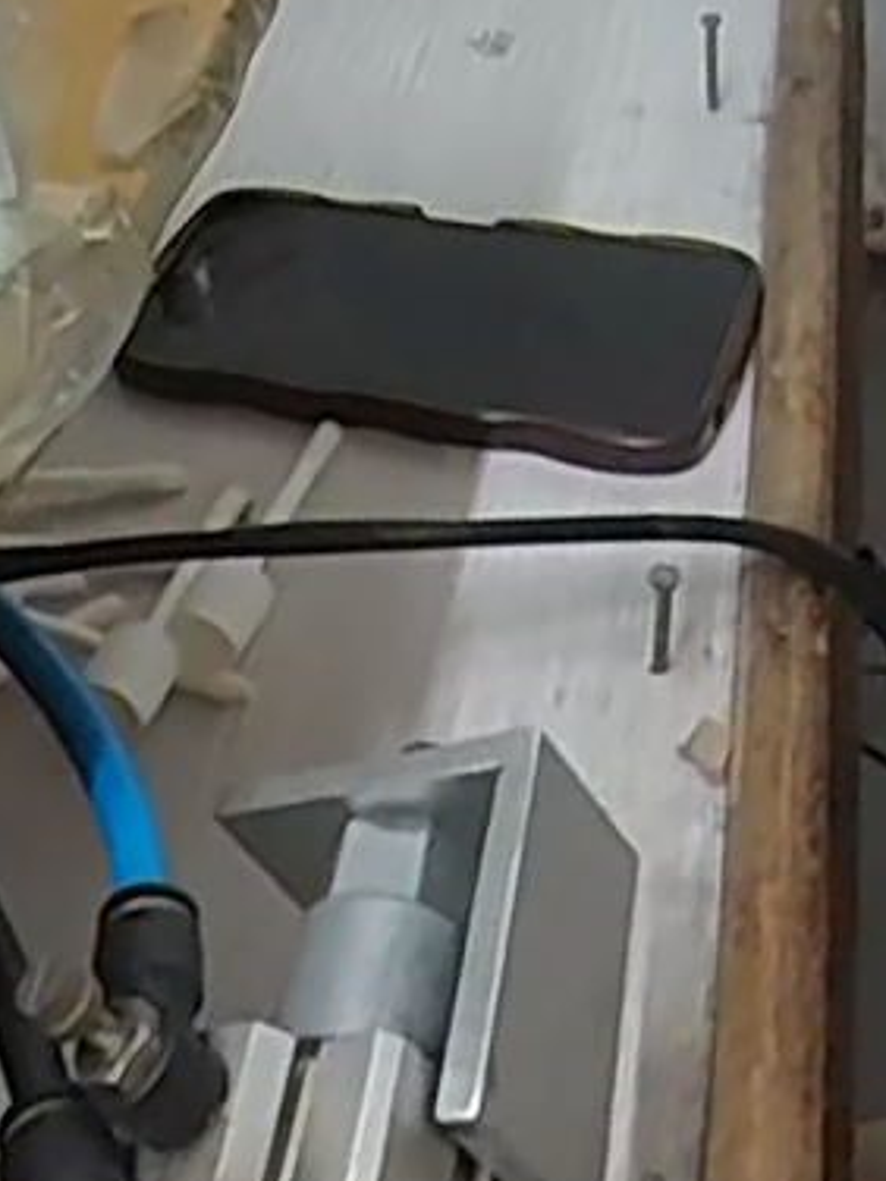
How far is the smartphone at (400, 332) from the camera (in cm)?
48.9
